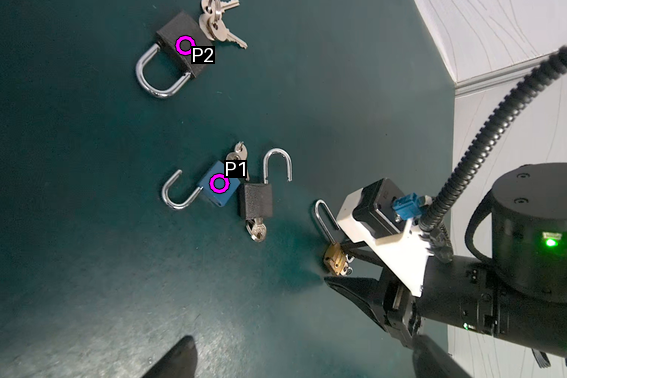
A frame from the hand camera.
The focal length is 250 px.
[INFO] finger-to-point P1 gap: 13.5 centimeters
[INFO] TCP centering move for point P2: left by 7.8 centimeters, then up by 10.4 centimeters
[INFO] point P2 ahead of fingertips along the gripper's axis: 14.1 centimeters
